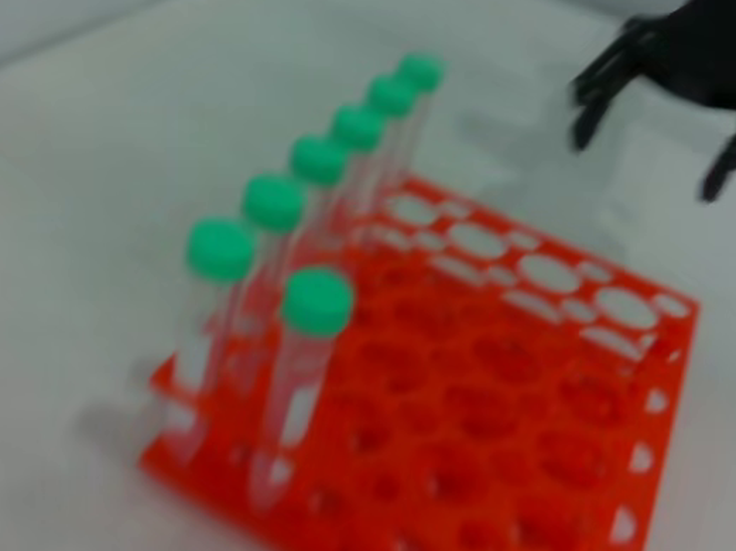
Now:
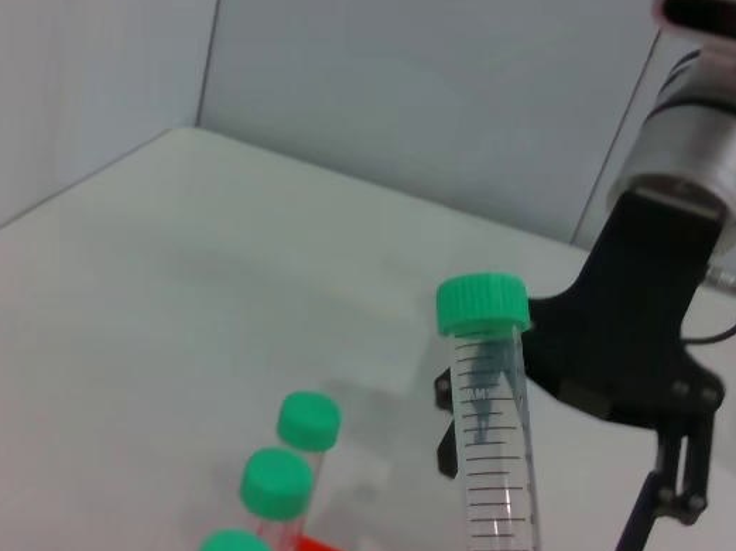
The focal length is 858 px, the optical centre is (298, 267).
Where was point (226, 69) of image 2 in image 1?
out of view
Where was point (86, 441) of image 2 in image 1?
[259, 126]
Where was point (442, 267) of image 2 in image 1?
[575, 50]
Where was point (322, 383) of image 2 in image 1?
[448, 117]
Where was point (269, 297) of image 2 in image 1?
[412, 54]
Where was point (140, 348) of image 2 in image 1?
[303, 75]
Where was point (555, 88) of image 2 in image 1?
out of view
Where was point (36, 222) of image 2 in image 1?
out of view
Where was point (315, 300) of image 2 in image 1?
[452, 60]
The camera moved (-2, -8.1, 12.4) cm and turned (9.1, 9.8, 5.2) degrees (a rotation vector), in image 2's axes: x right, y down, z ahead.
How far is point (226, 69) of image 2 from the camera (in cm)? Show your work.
In image 1: out of view, so can't triangulate
Estimated depth: about 81.4 cm
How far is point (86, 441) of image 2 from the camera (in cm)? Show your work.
In image 1: (259, 126)
Lens distortion: small
Corrected for the turn = (259, 126) rotated by (-9.1, -9.8, -5.2) degrees = (104, 273)
Shift in y = 273 - 441 = -168 px
Pixels from centre = 273 - 267 = 6 px
Depth = (focal length * move down - pixels from centre * move ahead) / shift = (858 * (-8.1) - 6 * 12.4) / (-168) = (-6949.8 - 74.4) / (-168) = -7024.2 / (-168) = 41.8 cm
